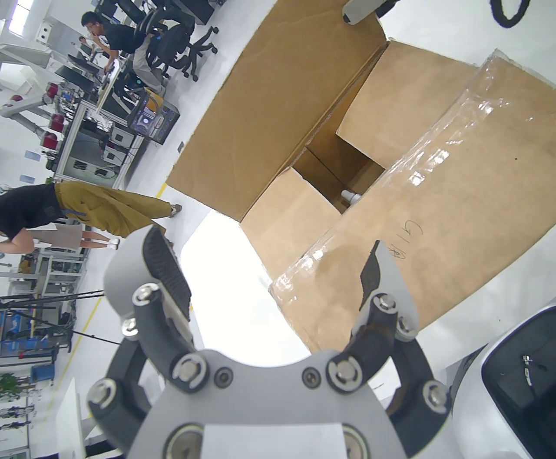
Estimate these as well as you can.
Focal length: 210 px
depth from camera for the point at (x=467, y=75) 178 mm
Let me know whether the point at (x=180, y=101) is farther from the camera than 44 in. Yep
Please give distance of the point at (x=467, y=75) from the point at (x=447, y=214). 143 mm
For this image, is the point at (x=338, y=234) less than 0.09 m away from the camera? Nope
